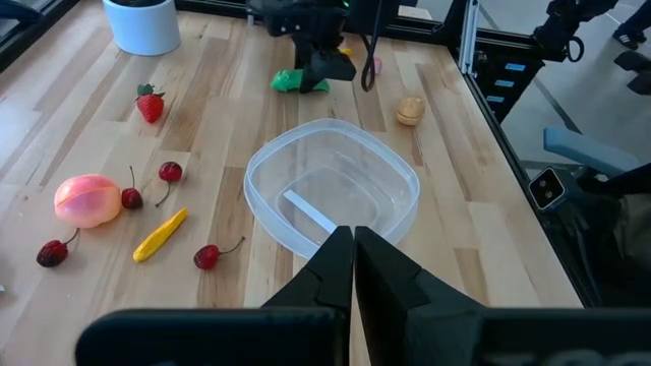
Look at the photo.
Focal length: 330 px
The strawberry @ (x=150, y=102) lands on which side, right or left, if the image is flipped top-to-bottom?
left
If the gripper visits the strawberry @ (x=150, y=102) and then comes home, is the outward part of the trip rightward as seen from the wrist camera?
no
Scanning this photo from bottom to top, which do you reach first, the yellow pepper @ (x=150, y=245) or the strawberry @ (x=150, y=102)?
the yellow pepper
